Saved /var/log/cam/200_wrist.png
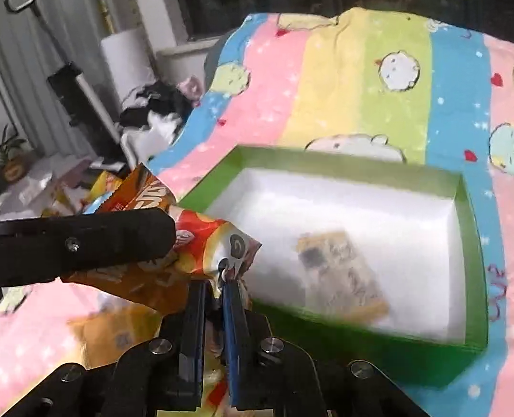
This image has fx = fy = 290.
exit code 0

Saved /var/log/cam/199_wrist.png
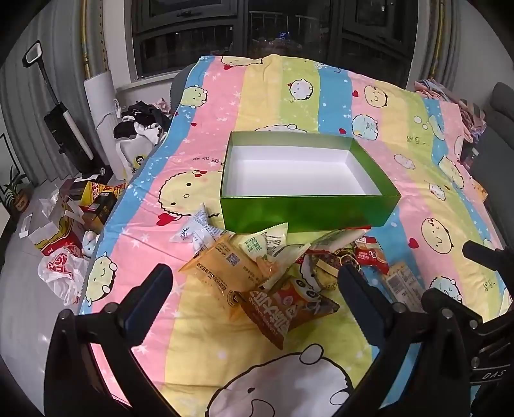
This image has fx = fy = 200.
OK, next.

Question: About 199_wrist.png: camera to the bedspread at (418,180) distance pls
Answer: 15.9 inches

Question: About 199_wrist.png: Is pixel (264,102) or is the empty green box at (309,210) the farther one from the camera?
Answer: Pixel (264,102)

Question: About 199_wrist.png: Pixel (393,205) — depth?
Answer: 10.0 inches

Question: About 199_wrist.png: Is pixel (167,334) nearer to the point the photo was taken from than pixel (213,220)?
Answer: Yes

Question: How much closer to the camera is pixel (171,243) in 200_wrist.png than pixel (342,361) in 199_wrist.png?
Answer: 2.2 inches

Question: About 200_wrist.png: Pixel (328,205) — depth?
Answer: 13.7 inches

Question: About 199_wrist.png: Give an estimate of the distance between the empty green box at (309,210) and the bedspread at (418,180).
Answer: 16.1 inches

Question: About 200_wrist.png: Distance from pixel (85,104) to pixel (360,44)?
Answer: 44.7 inches

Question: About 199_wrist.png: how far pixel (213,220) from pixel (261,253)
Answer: 4.2 inches

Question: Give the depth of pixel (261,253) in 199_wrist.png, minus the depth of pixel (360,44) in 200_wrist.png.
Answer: -8.5 inches

